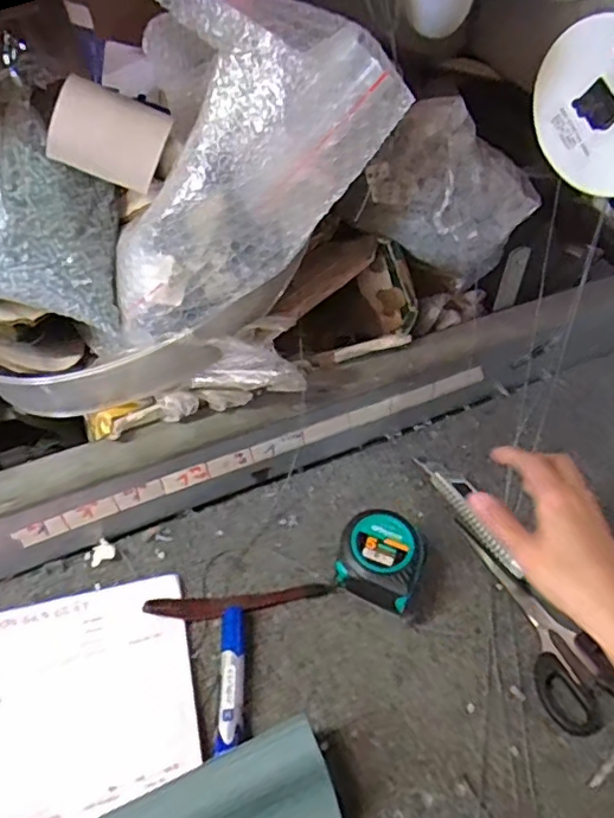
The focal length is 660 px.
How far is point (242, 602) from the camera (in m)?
0.480
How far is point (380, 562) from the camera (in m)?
0.481
